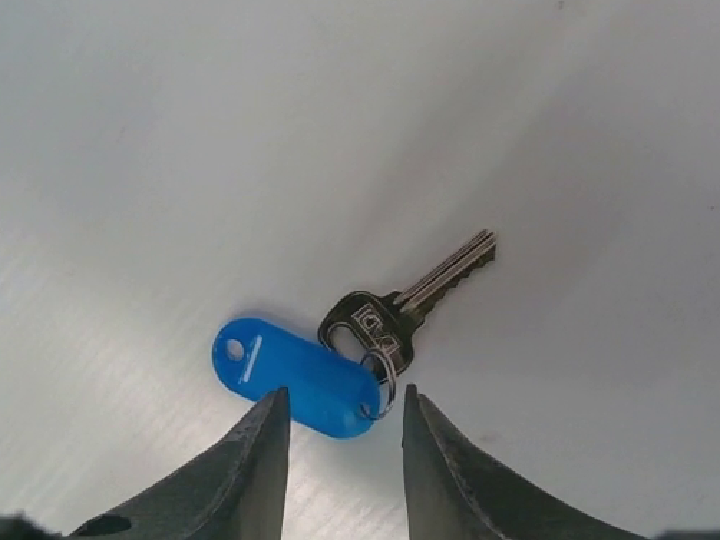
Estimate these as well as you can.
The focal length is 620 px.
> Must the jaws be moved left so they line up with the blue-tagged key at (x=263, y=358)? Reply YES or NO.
YES.
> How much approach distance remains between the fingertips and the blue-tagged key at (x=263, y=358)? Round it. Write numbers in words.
Two centimetres.
